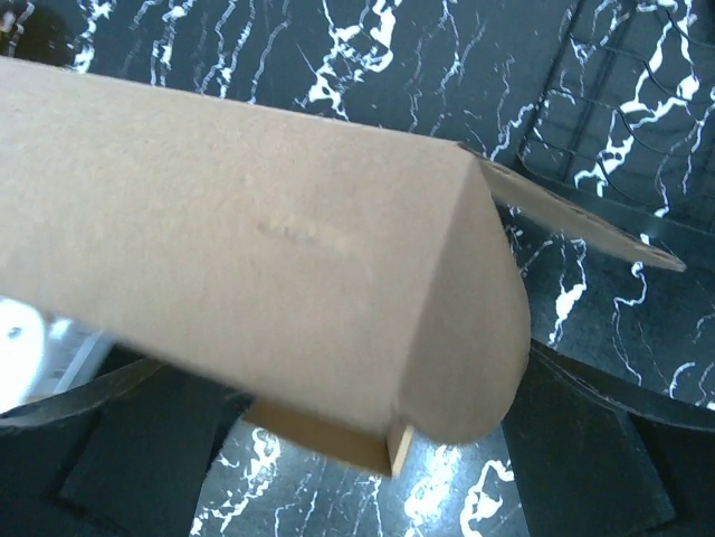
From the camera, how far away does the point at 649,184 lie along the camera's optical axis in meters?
0.296

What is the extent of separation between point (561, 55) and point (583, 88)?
3.0 centimetres

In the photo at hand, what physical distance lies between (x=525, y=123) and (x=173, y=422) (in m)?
0.305

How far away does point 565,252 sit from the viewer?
0.306 metres

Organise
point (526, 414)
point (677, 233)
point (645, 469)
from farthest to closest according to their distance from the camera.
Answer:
1. point (677, 233)
2. point (526, 414)
3. point (645, 469)

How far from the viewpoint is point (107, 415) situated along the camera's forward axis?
0.252 ft

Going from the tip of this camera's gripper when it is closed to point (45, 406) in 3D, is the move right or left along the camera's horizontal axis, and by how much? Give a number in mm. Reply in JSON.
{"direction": "left", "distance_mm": 55}

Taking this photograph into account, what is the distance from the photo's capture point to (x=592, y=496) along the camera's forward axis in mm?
81

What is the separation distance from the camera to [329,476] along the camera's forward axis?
33.5cm

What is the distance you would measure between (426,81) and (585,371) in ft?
0.959

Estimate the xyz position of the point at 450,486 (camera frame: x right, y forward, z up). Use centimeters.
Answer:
(6.4, 31.5, -15.4)

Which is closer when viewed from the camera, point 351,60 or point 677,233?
point 677,233

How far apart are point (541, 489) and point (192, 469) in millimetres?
88

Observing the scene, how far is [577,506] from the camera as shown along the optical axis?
0.087 meters

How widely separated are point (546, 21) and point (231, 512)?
1.478ft

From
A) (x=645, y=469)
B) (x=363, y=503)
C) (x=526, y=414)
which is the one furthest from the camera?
(x=363, y=503)

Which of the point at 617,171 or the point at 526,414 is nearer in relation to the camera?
the point at 526,414

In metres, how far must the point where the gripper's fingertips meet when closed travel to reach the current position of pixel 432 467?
0.216

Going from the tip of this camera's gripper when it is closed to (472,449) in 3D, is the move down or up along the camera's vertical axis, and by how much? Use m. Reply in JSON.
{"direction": "down", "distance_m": 0.107}

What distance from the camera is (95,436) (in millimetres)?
73

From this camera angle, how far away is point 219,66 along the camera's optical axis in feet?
1.236

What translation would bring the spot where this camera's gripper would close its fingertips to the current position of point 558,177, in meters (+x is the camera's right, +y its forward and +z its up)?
(0.141, 0.160, 0.088)

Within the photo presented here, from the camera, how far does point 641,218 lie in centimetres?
29.6

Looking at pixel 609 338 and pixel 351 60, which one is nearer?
pixel 609 338

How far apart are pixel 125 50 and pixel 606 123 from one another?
41.4cm

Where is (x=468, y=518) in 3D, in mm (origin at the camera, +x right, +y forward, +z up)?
(77, 311, -176)

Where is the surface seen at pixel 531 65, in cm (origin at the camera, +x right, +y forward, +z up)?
(12.4, 31.8, 15.2)
